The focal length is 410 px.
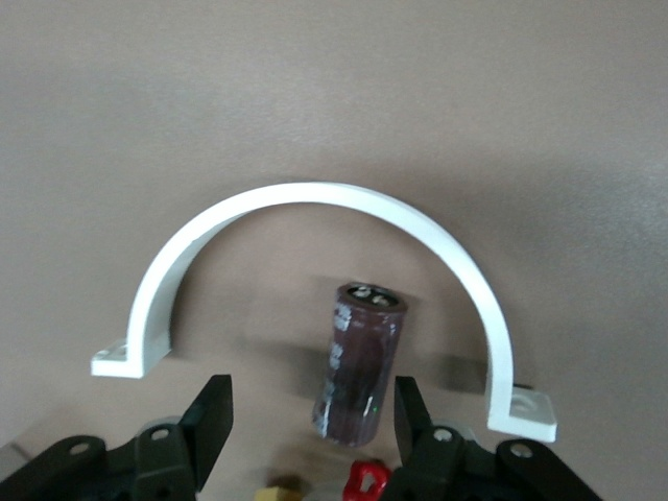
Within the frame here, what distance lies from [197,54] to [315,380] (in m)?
0.153

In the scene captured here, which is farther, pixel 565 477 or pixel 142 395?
pixel 142 395

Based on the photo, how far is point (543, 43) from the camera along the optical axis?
0.148 m

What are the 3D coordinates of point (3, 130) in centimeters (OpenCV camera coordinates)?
(-15.7, -5.8, 18.9)

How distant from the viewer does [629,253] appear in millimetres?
159

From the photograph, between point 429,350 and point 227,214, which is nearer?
point 227,214

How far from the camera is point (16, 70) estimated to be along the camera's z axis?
181 millimetres

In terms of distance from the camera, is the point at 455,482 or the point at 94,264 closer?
the point at 455,482

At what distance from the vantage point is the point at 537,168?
0.158 metres

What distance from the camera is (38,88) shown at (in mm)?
182

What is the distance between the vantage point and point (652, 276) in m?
0.160

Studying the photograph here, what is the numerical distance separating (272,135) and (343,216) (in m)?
0.046

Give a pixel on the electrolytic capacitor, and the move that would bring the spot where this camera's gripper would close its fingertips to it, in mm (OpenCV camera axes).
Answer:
(358, 361), offset (18, -21, -9)

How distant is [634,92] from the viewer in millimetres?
147

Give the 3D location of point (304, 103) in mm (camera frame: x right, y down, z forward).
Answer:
(-14, -62, 166)

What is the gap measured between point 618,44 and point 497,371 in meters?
0.127

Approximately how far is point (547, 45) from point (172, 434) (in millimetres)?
181

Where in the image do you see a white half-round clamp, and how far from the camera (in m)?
(313, 193), 0.151 m

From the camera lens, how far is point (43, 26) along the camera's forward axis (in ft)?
0.574
